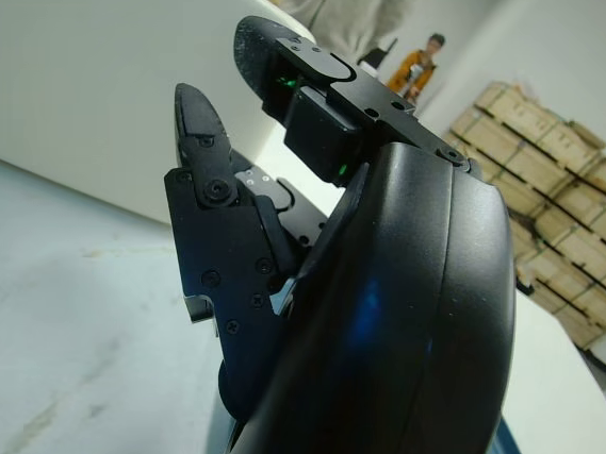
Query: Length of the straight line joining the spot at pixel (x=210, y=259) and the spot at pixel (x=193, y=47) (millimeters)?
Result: 143 mm
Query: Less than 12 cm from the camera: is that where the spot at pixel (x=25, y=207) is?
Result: no
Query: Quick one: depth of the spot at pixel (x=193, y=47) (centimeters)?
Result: 16.5 cm
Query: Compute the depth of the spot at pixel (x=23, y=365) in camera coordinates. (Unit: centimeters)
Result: 12.8 cm
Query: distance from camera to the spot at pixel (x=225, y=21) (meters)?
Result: 0.159 m
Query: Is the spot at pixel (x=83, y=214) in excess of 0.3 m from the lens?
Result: no
